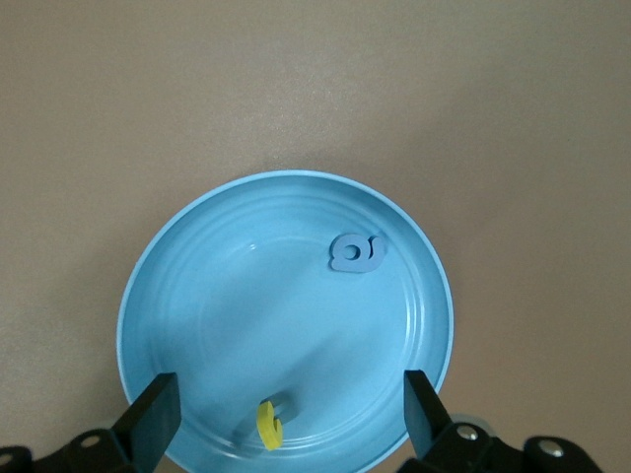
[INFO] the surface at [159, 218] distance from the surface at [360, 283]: 13.1cm.
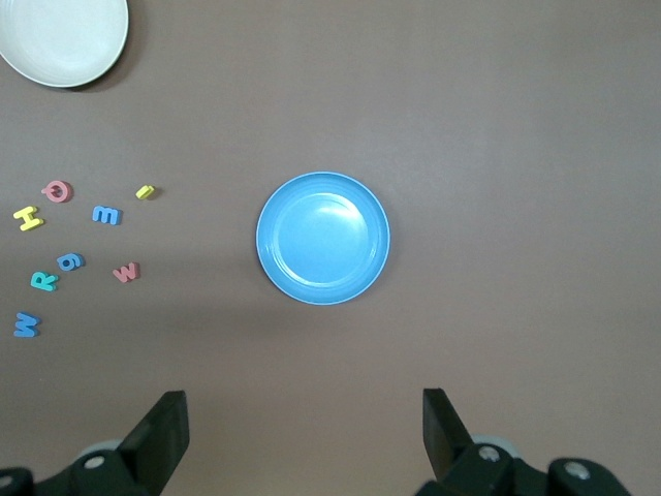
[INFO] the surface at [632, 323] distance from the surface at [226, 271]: 65.1cm.
